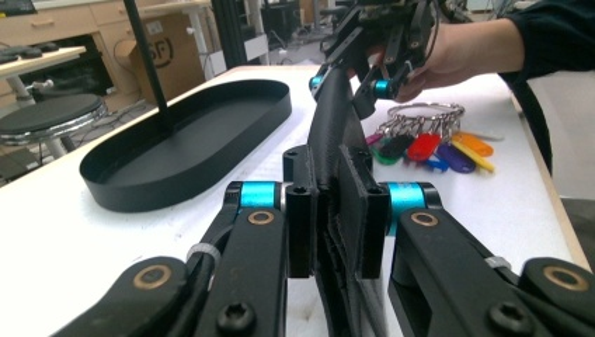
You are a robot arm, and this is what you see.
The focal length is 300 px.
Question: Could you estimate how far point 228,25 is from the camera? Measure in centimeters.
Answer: About 132.5 cm from the camera.

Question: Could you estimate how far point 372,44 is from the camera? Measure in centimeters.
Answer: About 28.3 cm from the camera.

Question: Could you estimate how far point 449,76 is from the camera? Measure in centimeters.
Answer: About 32.3 cm from the camera.

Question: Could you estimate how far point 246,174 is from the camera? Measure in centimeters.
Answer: About 30.4 cm from the camera.

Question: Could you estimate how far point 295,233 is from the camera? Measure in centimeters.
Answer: About 8.3 cm from the camera.

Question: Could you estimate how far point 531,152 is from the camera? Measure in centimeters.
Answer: About 28.5 cm from the camera.

